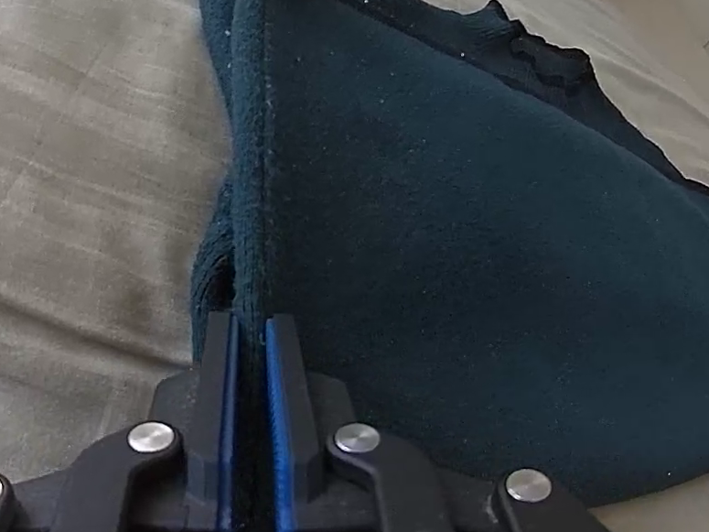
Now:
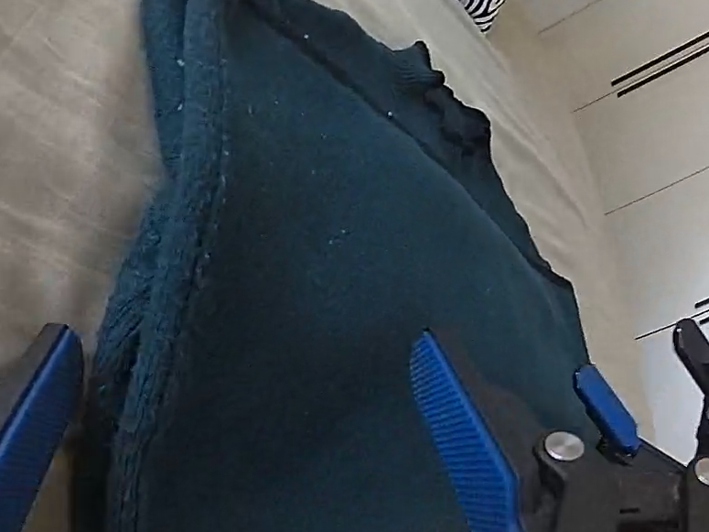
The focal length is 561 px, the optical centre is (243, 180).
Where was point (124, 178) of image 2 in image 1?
[202, 160]
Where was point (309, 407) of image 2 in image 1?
[406, 323]
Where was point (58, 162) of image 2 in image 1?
[139, 150]
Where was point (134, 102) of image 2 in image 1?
[201, 99]
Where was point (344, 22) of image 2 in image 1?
out of view
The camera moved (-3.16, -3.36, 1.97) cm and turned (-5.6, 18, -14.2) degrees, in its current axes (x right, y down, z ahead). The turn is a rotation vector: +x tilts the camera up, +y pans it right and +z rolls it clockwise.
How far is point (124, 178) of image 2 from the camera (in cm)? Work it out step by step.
Same point in image 1: (202, 160)
Lens distortion: small
Without the rotation = (202, 160) rotated by (5.6, -18, 14.2) degrees = (29, 68)
Parallax in y = 68 - 178 = -110 px
Pixels from centre = 68 - 180 = -112 px
Depth = (focal length * move down - pixels from centre * move ahead) / parallax = (561 * (-3.36) - (-112) * 1.97) / (-110) = (-1884.96 - (-220.64)) / (-110) = -1664.32 / (-110) = 15.1 cm
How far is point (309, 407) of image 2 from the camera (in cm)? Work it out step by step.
Same point in image 1: (406, 323)
Lens distortion: too large to triangulate
Estimated depth ~ 15.0 cm
